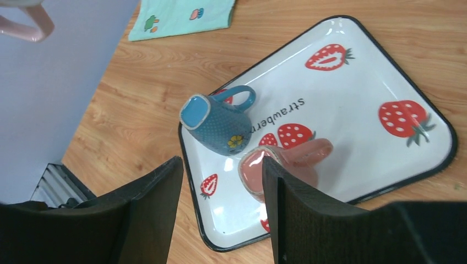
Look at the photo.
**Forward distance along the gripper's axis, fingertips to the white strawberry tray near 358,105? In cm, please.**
15.4 cm.

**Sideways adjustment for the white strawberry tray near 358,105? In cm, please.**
17.9 cm right.

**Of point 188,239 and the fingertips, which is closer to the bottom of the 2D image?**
Point 188,239.

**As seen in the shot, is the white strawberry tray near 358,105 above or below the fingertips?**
Above.

